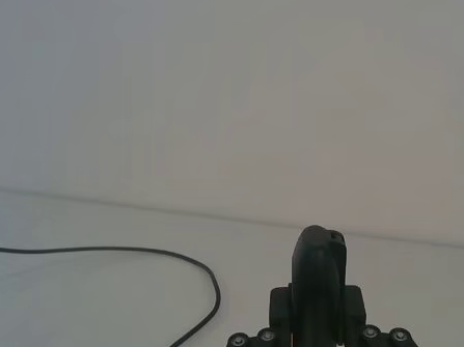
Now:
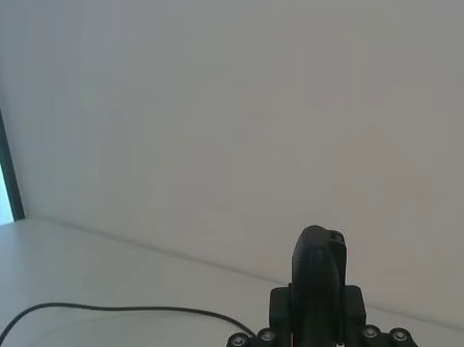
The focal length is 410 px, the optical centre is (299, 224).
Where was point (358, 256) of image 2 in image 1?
[294, 180]
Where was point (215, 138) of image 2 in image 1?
[132, 66]
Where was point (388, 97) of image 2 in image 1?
[316, 12]
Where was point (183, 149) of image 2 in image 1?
[95, 82]
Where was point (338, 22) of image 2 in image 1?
out of view
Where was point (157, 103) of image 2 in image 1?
[57, 28]
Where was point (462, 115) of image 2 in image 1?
[387, 28]
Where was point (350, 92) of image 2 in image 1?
[276, 8]
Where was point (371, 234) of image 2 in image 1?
[305, 156]
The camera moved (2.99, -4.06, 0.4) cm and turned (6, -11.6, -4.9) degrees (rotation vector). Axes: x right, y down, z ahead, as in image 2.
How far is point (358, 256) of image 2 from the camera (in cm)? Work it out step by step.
In image 1: (294, 180)
Lens distortion: small
With the camera's turn undone = (294, 180) rotated by (-6, 11.6, 4.9) degrees = (380, 226)
Parallax in y = 226 − 256 = -30 px
Pixels from centre = 226 − 224 = 2 px
Depth = (focal length × move down − pixels from centre × move ahead) / parallax = (410 × (-4.06) − 2 × 0.4) / (-30) = (-1664.6 − 0.8) / (-30) = -1665.4 / (-30) = 55.5 cm
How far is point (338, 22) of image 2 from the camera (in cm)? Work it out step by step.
In image 1: out of view, so can't triangulate
Estimated depth ≈ 45.9 cm
